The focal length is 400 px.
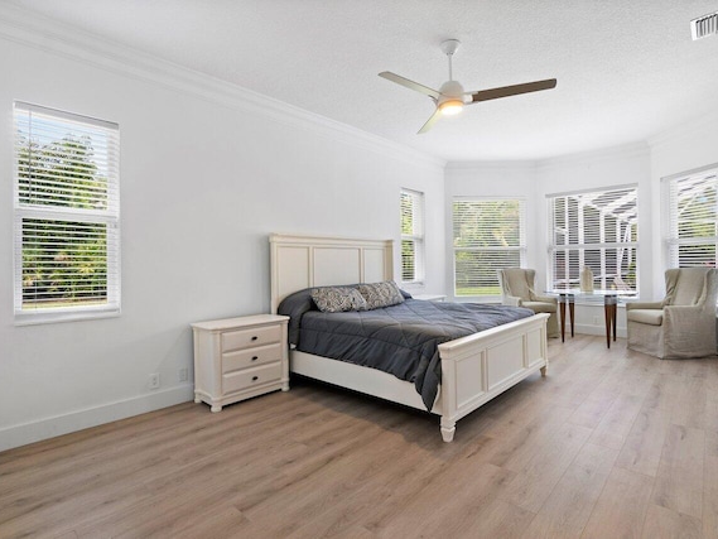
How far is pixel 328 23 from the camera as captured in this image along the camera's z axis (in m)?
2.67

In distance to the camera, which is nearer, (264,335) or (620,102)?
(264,335)

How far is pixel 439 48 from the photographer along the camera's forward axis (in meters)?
2.98

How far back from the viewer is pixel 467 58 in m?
3.14

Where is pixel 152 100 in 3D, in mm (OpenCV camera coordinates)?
(-1628, -1329, 3173)

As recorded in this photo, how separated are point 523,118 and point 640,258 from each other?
2.83 metres

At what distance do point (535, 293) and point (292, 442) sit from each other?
4811 millimetres

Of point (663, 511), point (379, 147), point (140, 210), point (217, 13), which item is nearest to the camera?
point (663, 511)

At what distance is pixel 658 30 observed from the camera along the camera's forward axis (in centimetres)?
279

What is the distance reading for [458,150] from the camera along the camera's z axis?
5816 millimetres

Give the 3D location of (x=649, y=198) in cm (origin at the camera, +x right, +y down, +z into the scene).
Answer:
(394, -96, 552)

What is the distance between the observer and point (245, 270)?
149 inches

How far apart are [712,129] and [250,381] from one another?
560cm

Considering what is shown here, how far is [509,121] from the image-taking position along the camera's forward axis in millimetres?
4571

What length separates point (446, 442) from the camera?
100 inches

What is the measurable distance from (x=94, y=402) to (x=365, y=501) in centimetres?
212

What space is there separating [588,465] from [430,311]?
1.87 metres

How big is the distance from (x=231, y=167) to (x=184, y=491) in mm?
2645

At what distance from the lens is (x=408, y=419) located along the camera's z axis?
2924 millimetres

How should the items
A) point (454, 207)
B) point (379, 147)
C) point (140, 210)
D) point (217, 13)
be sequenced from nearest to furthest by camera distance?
point (217, 13) < point (140, 210) < point (379, 147) < point (454, 207)

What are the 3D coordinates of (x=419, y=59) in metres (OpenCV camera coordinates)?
(0.47, -1.63, 3.14)
